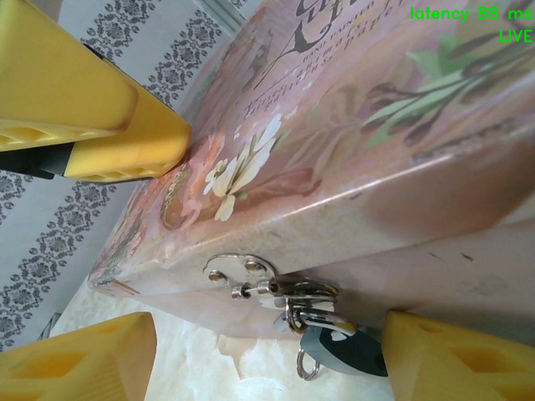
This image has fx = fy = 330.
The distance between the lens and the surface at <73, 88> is 3.7 inches.
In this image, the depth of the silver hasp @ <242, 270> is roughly 3.2 inches.
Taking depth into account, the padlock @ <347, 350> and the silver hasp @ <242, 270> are 1.9 inches apart.
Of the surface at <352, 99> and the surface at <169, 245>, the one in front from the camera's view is the surface at <352, 99>.
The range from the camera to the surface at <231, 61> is 7.1 inches.
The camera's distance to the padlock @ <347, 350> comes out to 4.0 inches.
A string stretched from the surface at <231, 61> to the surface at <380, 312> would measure 5.9 inches.
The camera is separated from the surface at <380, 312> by 3.7 inches.
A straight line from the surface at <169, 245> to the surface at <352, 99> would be 2.5 inches long.
